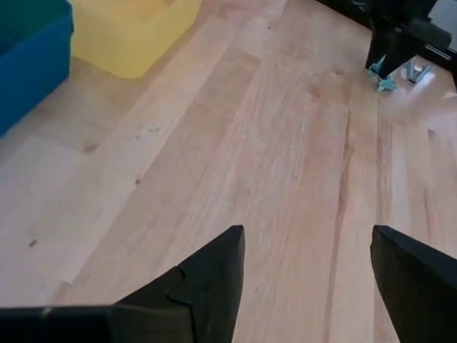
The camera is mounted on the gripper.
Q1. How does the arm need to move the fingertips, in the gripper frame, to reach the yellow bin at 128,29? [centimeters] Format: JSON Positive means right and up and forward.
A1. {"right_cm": -14.2, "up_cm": 8.5, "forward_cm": 21.1}

